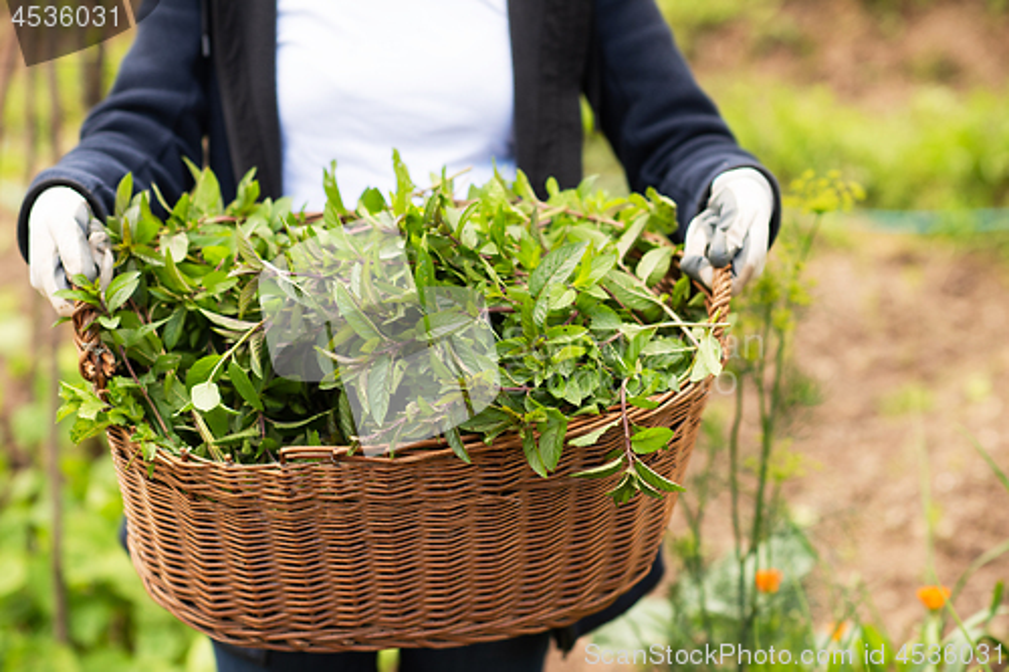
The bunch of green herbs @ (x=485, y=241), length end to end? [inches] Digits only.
20.0

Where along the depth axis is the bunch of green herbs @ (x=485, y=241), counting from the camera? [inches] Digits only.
31.8

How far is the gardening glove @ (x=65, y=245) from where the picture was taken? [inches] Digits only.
32.0

